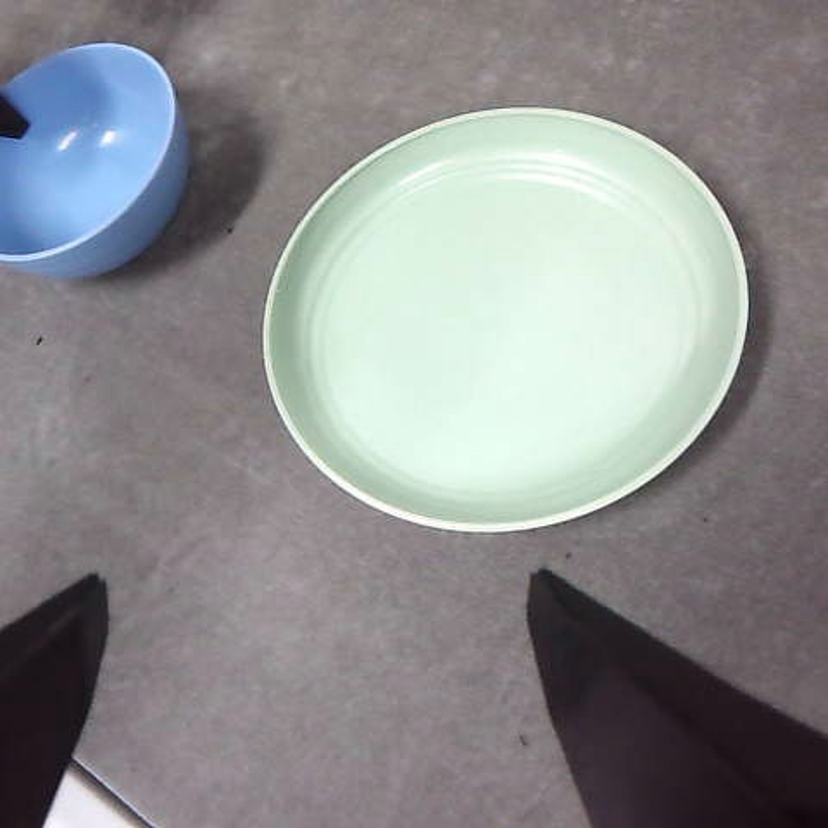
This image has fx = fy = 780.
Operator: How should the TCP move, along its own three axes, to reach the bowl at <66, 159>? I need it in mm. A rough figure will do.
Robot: 147 mm to the left, 44 mm up and 376 mm forward
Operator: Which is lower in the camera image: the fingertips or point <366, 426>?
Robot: the fingertips
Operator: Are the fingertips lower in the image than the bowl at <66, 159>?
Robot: yes
